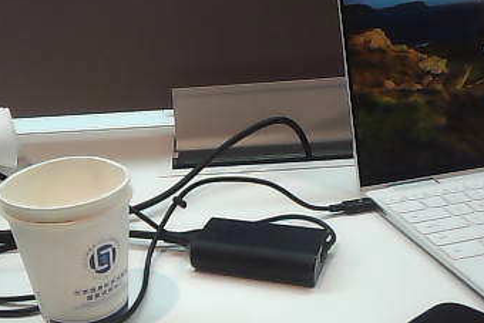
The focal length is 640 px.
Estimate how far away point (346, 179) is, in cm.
58.1
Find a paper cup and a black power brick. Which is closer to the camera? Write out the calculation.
Paper cup: pixel (74, 228), depth ≈ 34.7 cm
Black power brick: pixel (268, 251), depth ≈ 43.5 cm
Compare the depths: 34.7 < 43.5
Answer: paper cup
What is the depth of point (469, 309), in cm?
38.0
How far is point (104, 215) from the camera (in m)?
0.353
